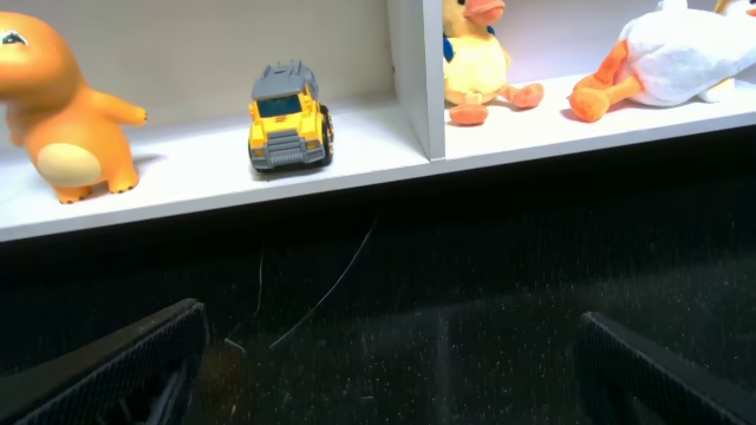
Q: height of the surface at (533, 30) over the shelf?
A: It's 50 mm up.
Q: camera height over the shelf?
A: The camera is at 151 mm.
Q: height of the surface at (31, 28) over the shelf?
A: It's 128 mm up.
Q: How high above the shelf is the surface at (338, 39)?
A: Its height is 64 mm.
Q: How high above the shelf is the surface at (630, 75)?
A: It's 31 mm up.
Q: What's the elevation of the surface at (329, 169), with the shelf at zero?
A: Its height is 0 mm.
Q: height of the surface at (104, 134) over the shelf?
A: It's 48 mm up.
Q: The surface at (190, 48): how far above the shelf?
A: It's 76 mm up.
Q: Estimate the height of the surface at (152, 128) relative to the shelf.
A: Its height is 0 mm.
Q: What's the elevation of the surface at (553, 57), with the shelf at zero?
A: It's 20 mm up.
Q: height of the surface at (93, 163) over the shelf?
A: It's 32 mm up.
